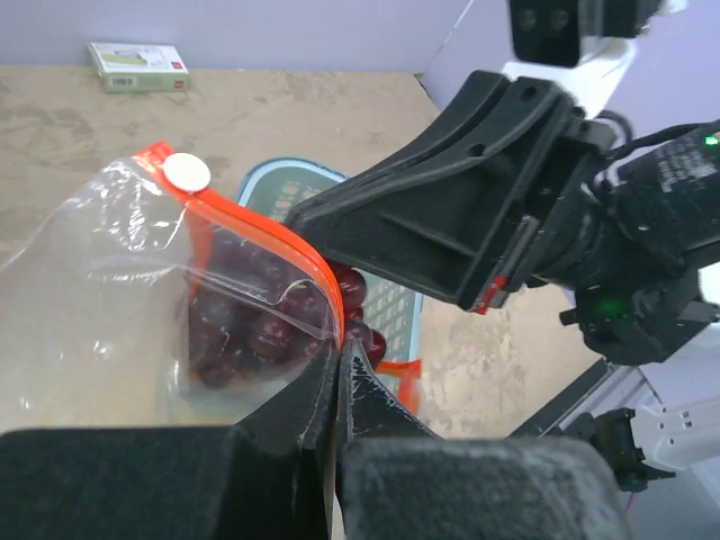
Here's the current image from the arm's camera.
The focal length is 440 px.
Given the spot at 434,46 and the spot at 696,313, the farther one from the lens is the spot at 434,46.
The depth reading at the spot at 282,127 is 69.7 cm.
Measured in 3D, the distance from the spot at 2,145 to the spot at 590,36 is 58.7 cm.
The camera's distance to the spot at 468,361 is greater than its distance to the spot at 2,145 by 15.4 cm.
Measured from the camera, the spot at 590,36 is 18.7 cm away.
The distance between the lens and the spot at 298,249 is 14.6 cm.
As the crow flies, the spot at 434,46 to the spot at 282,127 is 44.3 cm.
